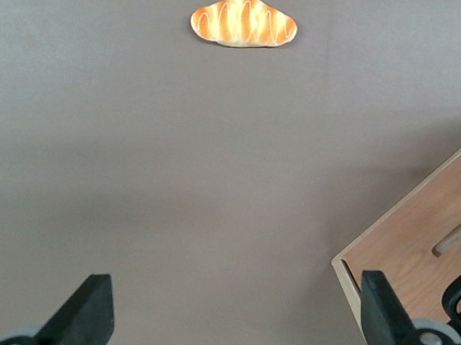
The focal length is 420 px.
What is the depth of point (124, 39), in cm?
55.0
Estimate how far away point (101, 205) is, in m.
0.570
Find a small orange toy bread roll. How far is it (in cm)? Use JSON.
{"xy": [239, 20], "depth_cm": 52.3}
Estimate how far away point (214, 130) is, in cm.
56.5
